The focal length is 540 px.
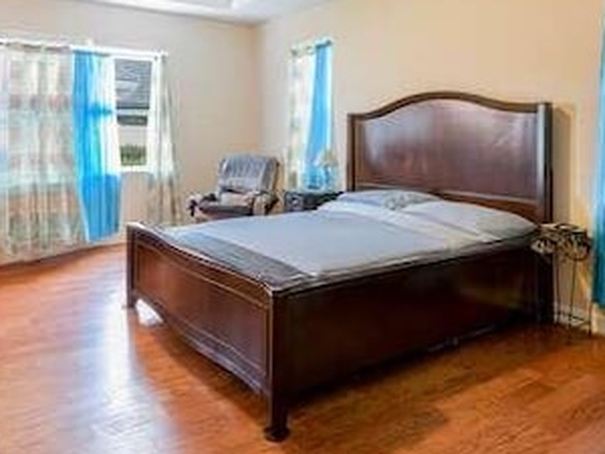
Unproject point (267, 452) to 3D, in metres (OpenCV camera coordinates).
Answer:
(-0.13, 0.82, 2.17)

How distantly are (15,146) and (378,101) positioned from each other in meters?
3.15

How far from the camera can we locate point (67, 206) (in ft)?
16.4

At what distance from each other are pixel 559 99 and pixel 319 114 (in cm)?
238

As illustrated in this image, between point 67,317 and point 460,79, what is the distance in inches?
121

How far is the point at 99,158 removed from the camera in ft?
16.9

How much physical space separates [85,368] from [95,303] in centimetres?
103

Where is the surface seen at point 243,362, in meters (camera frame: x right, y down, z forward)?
(-0.26, 0.57, 2.48)

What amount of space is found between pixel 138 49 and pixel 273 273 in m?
3.81

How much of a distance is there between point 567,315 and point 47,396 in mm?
2884

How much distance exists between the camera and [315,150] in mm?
5176

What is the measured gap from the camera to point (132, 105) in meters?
5.46

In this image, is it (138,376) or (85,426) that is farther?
(138,376)

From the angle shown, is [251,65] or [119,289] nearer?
[119,289]

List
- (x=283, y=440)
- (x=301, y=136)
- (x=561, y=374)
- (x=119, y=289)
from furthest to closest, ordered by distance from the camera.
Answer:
(x=301, y=136) > (x=119, y=289) > (x=561, y=374) > (x=283, y=440)

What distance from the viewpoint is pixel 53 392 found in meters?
2.64

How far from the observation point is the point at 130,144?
5532 mm

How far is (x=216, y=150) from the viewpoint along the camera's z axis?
5.98m

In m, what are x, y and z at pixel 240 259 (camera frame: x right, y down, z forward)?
(-0.29, 0.13, 2.59)

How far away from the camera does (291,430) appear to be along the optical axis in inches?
90.9

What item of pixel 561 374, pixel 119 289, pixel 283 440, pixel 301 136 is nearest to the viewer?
pixel 283 440

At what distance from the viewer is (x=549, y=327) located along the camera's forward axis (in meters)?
3.32

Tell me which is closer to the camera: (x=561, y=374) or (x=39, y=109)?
(x=561, y=374)
